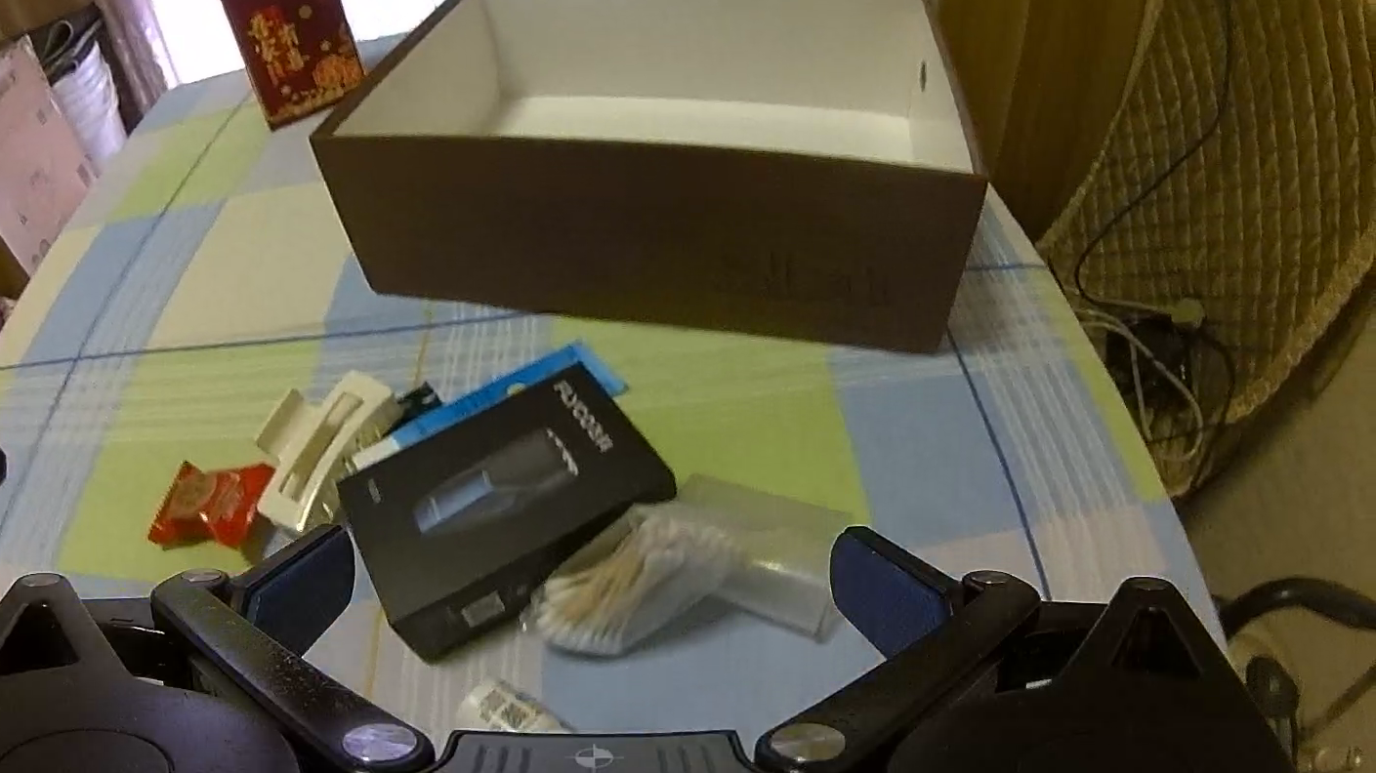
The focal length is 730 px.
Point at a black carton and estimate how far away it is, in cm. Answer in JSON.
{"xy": [461, 520], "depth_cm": 27.0}
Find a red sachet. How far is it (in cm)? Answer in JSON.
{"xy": [206, 503], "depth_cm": 31.0}
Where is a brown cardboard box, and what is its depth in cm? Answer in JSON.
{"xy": [749, 150], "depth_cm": 28.8}
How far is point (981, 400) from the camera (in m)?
0.33
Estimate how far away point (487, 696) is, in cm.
24.1
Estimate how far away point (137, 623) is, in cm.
7.4
